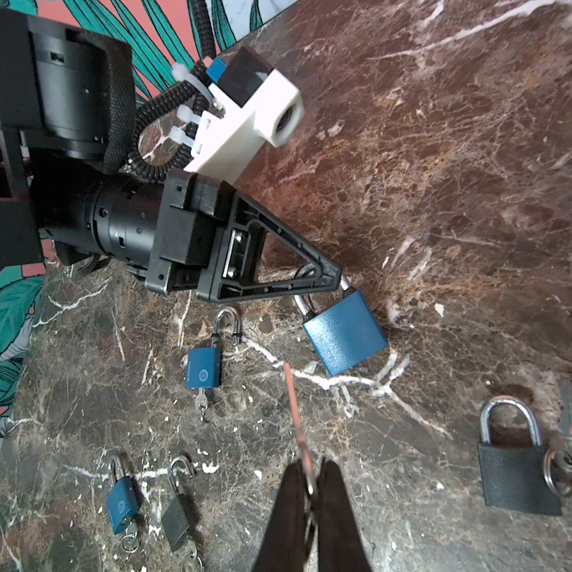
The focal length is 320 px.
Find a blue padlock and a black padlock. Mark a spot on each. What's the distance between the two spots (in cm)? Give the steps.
Blue padlock: pixel (343, 339), depth ≈ 21.5 cm
Black padlock: pixel (516, 476), depth ≈ 15.7 cm
Offset across the image ≈ 9.5 cm
Depth offset = 21.5 − 15.7 = 5.8 cm
Total distance = √(offset across the image² + depth offset²) = √(9.5² + 5.8²) = 11.1 cm
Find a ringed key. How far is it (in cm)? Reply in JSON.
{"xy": [567, 431], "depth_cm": 15.8}
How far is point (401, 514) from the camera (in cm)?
19.2
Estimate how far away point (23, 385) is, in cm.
57.9
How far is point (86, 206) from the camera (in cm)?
20.1
